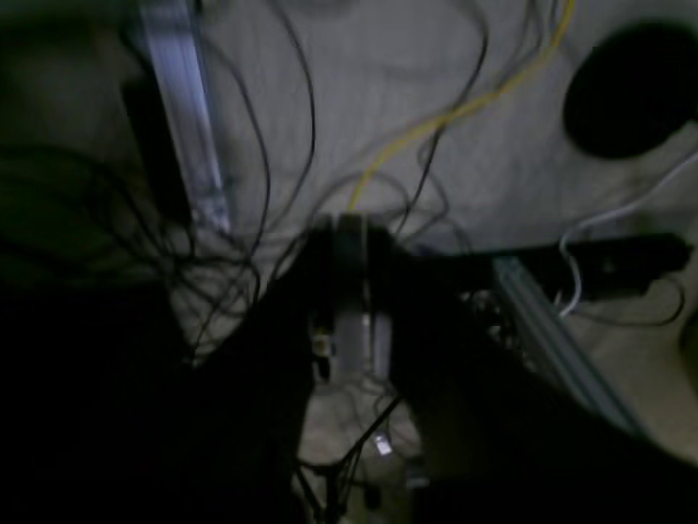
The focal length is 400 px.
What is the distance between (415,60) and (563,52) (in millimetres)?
102

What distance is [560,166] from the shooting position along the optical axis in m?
0.316

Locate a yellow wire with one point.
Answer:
(446,116)

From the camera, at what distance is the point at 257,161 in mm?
295

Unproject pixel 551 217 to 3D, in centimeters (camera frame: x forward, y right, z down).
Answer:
(34.4, 17.8, -3.9)

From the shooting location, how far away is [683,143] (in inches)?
12.20

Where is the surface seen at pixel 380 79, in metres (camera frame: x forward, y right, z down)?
(0.268, 0.021, -0.123)

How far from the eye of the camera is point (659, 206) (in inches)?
13.56

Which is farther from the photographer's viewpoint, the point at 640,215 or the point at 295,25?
the point at 640,215

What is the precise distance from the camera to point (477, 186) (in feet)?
1.055

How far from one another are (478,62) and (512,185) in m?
0.104

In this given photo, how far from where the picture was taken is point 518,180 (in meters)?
0.320

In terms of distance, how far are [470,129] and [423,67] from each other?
0.194 ft

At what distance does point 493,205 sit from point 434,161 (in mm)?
69

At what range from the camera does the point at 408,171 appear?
309 mm

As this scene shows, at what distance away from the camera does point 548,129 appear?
297mm
